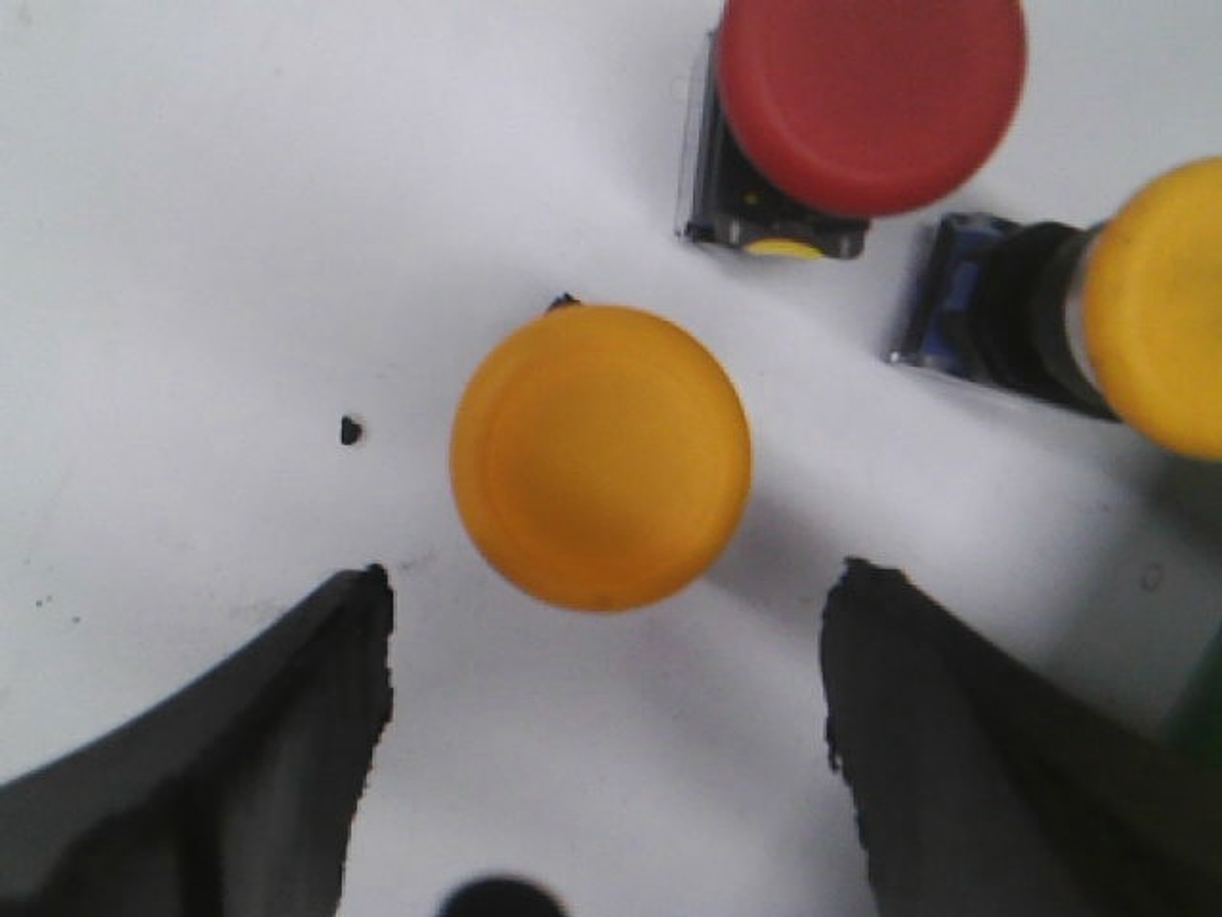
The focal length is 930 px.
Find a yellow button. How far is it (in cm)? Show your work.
Position in the image: (600, 447)
Opposite edges: (600, 306), (600, 610)
Size in pixels = 610 - 306 = 304 px
True size ≈ 3.8 cm
Depth = focal length * true size / size in pixels = 930 * 3.8 / 304 = 11.6 cm
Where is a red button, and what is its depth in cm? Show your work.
Position in the image: (867, 104)
Opposite edges: (724, 107), (1014, 107)
Size in pixels = 1014 - 724 = 290 px
True size ≈ 3.6 cm
Depth = focal length * true size / size in pixels = 930 * 3.6 / 290 = 11.5 cm
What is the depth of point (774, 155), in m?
0.12
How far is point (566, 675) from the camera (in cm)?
19.5
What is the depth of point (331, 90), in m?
0.18
